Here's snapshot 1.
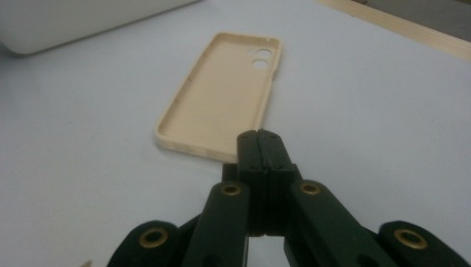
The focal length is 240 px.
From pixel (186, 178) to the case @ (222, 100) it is 8.5 centimetres.
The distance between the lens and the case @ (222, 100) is 22.7 centimetres.
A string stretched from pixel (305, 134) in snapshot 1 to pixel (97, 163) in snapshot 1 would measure 16.6 centimetres.
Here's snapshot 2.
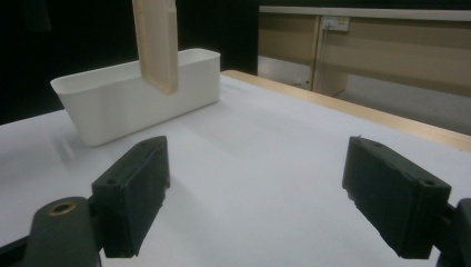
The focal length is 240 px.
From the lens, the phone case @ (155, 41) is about 27.1 centimetres away.
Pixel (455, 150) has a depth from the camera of 32.8 centimetres.
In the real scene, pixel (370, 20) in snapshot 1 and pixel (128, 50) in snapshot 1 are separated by 34.8 centimetres, point to point.
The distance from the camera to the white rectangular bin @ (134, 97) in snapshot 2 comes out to 37.9 centimetres.
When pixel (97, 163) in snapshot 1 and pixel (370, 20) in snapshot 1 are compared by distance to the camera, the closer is pixel (97, 163) in snapshot 1.
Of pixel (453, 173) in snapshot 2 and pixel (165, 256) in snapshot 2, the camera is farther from pixel (453, 173) in snapshot 2.
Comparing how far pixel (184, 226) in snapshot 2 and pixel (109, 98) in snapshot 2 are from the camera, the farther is pixel (109, 98) in snapshot 2.
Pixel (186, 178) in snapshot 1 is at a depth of 17.5 centimetres.
